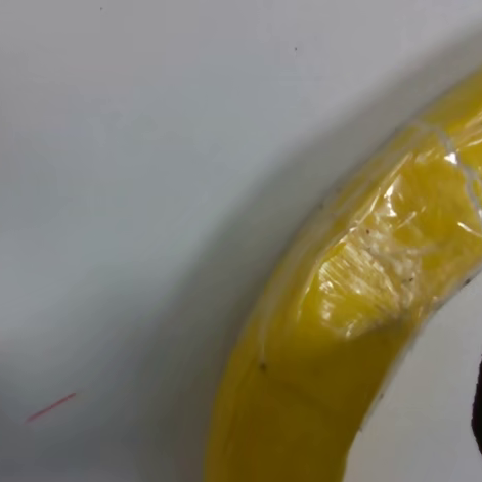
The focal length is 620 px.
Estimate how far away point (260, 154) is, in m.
0.16
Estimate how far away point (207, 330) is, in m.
0.16
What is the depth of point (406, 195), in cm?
13.1
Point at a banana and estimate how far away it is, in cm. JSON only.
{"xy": [429, 209], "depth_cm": 13.1}
